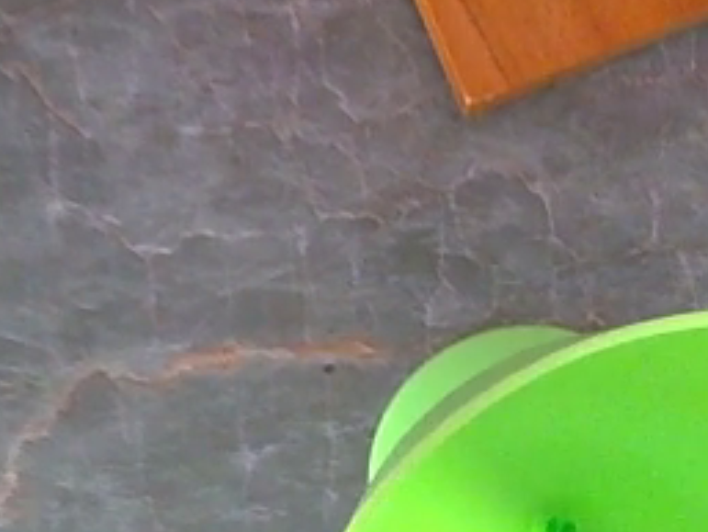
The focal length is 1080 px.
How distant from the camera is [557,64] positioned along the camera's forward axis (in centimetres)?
24.2

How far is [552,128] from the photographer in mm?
262

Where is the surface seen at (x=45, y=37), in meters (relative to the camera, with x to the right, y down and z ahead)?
(-0.079, -0.059, 0.269)

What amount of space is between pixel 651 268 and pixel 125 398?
5.12 inches

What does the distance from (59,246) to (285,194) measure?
0.194 ft

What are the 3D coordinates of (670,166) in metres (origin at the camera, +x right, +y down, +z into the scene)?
(0.073, -0.023, 0.260)

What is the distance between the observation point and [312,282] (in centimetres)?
26.4

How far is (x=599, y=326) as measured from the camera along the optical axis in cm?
26.0

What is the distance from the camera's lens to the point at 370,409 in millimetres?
262

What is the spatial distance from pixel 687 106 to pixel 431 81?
0.195 feet

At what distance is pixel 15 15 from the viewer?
27.0 centimetres

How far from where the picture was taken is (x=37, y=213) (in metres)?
0.268

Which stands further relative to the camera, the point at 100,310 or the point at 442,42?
the point at 100,310

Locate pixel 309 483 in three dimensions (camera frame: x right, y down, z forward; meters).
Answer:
(-0.011, 0.053, 0.262)

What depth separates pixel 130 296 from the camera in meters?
0.266

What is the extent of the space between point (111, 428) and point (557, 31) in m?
0.142

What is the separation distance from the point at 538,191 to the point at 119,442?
119 mm

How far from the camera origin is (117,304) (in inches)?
10.47

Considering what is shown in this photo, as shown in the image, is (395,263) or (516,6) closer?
(516,6)

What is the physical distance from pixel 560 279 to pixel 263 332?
7.2 centimetres
